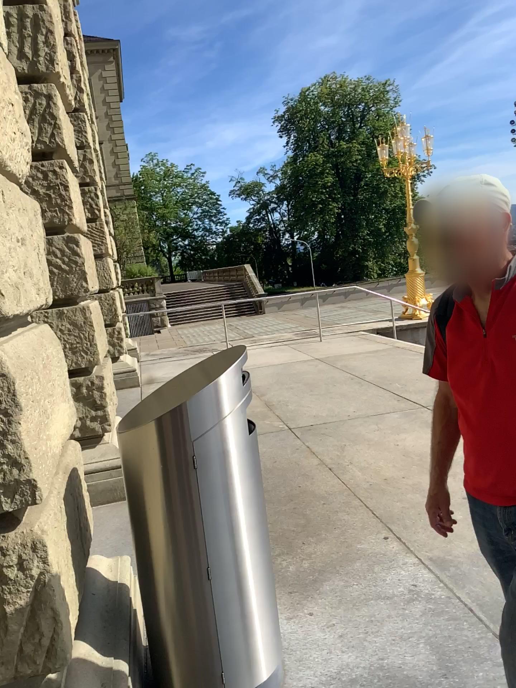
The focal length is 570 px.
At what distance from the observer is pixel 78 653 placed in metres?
1.85

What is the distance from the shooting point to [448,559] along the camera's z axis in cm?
286

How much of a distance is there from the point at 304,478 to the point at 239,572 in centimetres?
216

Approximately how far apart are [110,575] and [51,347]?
1.01 metres

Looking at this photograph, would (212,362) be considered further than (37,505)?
Yes

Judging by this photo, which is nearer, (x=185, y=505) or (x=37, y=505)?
(x=37, y=505)

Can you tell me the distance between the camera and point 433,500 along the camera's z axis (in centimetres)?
166

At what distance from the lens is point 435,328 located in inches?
63.0

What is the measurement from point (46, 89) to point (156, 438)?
125 inches

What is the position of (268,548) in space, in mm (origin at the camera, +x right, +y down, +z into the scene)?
(66, 1165, 3152)

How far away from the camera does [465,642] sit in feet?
7.36

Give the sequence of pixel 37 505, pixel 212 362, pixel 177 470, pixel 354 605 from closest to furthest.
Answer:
pixel 37 505
pixel 177 470
pixel 212 362
pixel 354 605

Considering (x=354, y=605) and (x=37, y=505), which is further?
(x=354, y=605)

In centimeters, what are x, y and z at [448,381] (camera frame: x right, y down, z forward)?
(52, 12, 155)

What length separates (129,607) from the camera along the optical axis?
222cm

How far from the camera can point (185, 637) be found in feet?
6.37

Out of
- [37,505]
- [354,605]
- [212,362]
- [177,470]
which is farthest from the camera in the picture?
[354,605]

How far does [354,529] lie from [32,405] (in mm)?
2114

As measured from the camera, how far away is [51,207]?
4.02 metres

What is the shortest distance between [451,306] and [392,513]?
2203mm

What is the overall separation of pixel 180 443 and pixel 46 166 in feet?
9.30

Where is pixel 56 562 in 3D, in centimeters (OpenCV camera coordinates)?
(-59, 66, 169)

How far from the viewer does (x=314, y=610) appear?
256 cm
